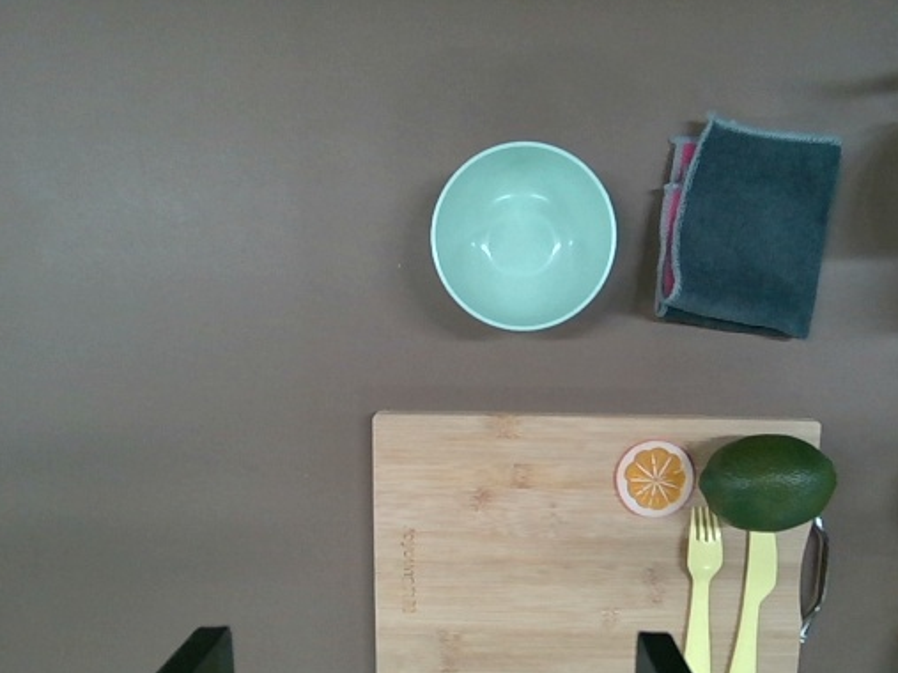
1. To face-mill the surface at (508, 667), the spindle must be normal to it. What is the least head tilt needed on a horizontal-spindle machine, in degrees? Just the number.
89
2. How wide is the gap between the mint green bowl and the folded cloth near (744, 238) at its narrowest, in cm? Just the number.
3.7
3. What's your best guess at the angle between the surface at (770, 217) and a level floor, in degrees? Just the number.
5
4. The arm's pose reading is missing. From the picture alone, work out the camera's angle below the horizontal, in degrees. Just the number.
85
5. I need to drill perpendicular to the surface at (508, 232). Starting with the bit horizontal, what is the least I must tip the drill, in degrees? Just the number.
80
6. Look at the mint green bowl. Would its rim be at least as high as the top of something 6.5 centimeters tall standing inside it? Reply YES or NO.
NO.
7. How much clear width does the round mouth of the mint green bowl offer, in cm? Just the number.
11.1
